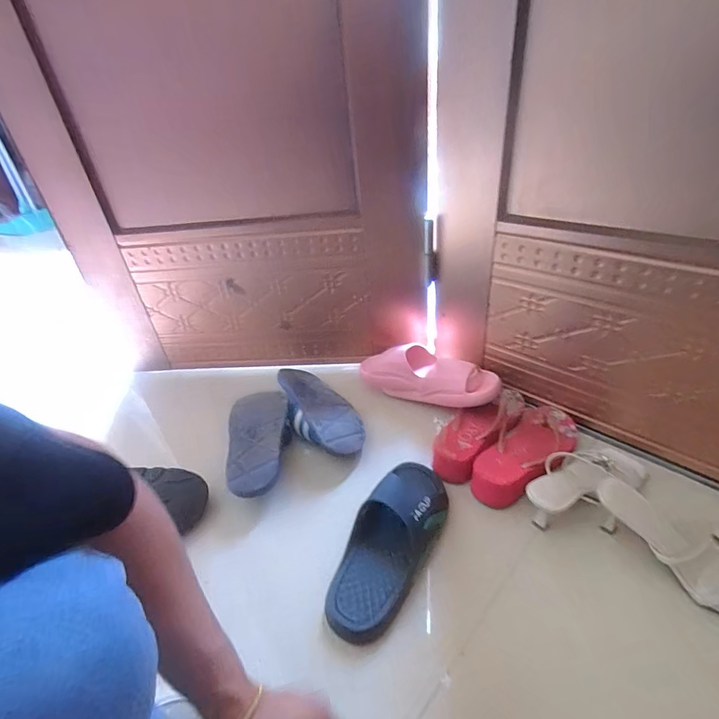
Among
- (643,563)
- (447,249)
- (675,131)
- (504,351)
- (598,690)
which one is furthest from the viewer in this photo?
(447,249)

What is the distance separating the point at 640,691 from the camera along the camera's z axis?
0.433 m

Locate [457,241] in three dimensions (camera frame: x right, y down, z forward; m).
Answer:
(0.239, -0.287, 0.990)

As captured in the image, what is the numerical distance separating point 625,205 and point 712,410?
1.027 feet

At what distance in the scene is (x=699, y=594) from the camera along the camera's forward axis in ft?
1.560

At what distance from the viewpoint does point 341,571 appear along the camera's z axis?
529 mm

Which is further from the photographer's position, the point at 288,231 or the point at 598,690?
the point at 288,231

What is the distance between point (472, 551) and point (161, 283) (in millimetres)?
788

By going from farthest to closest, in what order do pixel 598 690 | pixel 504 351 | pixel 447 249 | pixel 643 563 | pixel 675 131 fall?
pixel 447 249 → pixel 504 351 → pixel 675 131 → pixel 643 563 → pixel 598 690

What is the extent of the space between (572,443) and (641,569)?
20.2 cm

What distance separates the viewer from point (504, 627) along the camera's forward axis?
0.498 m

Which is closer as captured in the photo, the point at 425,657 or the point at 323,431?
the point at 425,657

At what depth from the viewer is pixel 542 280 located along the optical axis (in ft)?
2.118

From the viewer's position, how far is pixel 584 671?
1.492 ft

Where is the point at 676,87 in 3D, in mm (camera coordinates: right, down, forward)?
(454, -389, 583)

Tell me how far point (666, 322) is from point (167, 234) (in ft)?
2.830

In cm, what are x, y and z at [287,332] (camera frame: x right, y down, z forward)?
(-16.2, -6.0, 92.0)

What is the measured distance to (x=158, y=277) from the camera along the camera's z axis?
0.872 meters

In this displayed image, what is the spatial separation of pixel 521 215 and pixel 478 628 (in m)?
0.578

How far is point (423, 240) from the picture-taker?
755 millimetres

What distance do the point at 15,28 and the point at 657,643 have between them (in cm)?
137.1

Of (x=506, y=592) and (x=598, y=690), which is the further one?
(x=506, y=592)

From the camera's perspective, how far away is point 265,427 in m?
0.719
